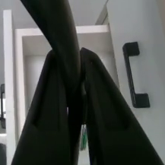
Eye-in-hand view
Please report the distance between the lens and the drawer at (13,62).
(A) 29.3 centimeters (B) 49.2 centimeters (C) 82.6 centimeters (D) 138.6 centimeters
B
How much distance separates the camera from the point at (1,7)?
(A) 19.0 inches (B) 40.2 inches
B
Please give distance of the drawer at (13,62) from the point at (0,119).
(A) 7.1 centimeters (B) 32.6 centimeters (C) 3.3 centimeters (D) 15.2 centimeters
B
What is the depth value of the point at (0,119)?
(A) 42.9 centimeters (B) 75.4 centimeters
B
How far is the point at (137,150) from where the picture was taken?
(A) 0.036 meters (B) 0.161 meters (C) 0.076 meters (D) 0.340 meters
C
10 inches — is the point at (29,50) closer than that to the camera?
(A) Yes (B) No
B
